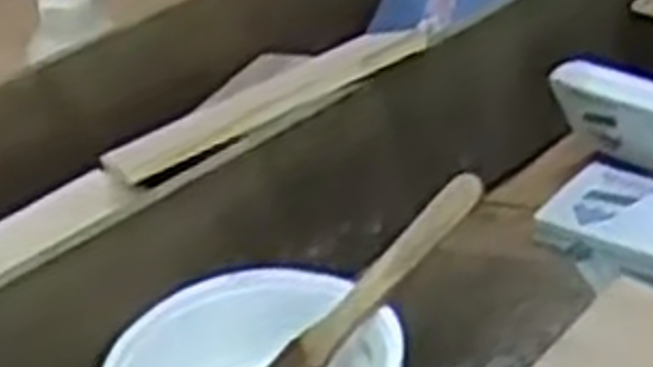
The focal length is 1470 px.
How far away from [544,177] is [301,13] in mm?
181

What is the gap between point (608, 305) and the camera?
57.5 cm

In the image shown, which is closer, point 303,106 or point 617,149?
point 303,106

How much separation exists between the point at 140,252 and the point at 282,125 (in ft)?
0.305

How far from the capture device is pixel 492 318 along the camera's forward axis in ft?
2.106

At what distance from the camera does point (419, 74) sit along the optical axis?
68.2 centimetres

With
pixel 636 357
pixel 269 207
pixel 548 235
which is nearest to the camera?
pixel 636 357

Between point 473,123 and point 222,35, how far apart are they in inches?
6.00

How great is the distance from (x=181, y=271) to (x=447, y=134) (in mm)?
169

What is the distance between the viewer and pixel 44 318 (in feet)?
1.863

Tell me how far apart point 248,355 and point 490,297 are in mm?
117

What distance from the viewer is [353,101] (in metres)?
0.658

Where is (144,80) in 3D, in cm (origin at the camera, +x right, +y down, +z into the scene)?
(-9.3, -5.3, 75.2)

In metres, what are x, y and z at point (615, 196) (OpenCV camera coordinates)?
(0.138, 0.006, 0.707)

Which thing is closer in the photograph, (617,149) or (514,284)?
(514,284)

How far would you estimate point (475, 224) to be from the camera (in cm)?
72.6

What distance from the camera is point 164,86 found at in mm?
763

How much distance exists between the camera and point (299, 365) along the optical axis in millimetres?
584

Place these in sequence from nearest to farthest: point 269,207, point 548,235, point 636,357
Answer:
1. point 636,357
2. point 269,207
3. point 548,235

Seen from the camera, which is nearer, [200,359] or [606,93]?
[200,359]

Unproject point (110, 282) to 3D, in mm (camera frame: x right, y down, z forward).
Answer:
(-85, 39, 581)

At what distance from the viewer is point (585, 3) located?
2.511 feet

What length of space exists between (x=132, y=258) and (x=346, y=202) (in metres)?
0.125
